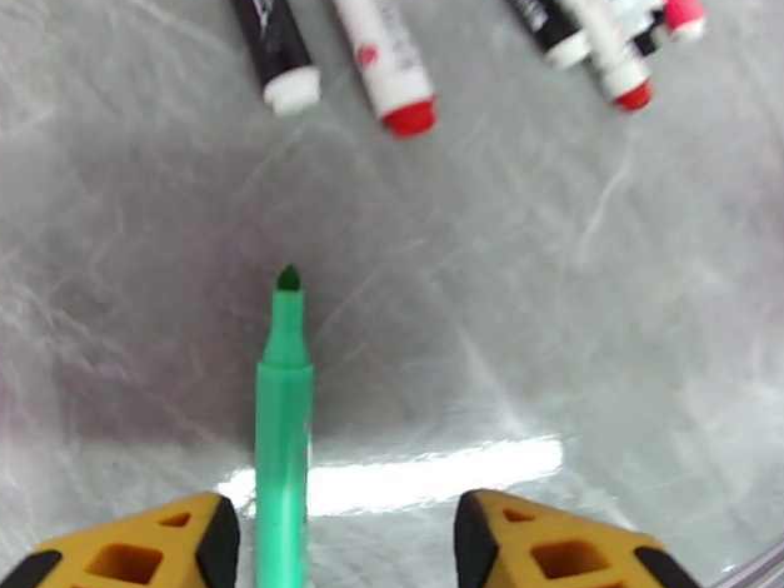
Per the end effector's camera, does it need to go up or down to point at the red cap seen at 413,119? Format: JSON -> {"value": "up"}
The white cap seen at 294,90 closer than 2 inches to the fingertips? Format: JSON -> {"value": false}
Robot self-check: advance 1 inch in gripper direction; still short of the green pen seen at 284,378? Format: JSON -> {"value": true}
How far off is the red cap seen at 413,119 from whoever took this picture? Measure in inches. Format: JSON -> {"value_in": 5.3}
